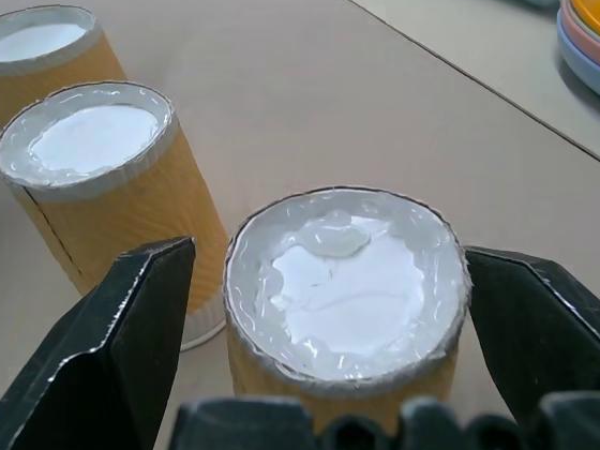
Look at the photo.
pixel [320, 246] camera range ... 96 mm
Euclidean pixel [566, 299]–pixel [71, 264] ... 142 mm
distance from camera to pixel [314, 205] ... 102 mm
direct distance pixel [326, 327]–pixel [314, 205] ... 32 mm
pixel [69, 192] depth from viewpoint ... 120 mm
camera-to-pixel [71, 264] distance ... 142 mm
Euclidean distance pixel [69, 192] to pixel [458, 303] ... 107 mm
